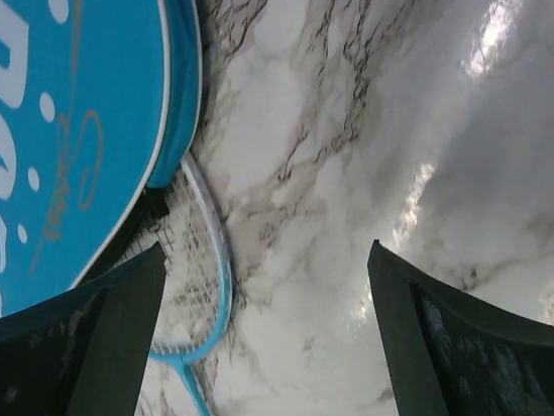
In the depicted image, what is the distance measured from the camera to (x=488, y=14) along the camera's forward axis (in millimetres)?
139

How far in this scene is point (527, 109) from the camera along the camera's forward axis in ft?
0.464

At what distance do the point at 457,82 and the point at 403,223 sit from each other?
0.064m

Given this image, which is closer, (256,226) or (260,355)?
(256,226)

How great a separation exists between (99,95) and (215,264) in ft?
0.404

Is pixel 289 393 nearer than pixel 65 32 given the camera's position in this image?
No

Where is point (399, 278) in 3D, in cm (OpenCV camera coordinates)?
(3.5, 2.0, 11.4)

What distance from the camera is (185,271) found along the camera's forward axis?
0.905 ft

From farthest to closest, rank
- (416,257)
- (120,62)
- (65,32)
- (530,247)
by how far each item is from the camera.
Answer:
1. (65,32)
2. (120,62)
3. (416,257)
4. (530,247)

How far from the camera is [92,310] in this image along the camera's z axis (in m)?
0.094

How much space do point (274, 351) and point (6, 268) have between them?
0.293 meters

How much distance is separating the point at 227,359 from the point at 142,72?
198 millimetres

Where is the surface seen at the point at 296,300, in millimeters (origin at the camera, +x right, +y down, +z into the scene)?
(11, 54, 230)

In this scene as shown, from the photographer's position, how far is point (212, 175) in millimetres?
234

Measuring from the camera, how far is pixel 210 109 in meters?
0.220

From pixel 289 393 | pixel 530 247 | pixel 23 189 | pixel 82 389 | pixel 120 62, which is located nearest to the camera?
pixel 82 389

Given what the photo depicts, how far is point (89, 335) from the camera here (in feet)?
0.301

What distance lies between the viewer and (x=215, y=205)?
240 millimetres

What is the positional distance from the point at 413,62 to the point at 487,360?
0.126m

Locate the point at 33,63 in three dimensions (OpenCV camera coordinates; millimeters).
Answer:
(-162, -96, 263)

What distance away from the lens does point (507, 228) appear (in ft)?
0.517

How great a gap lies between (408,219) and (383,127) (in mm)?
43

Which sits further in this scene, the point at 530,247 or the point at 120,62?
the point at 120,62
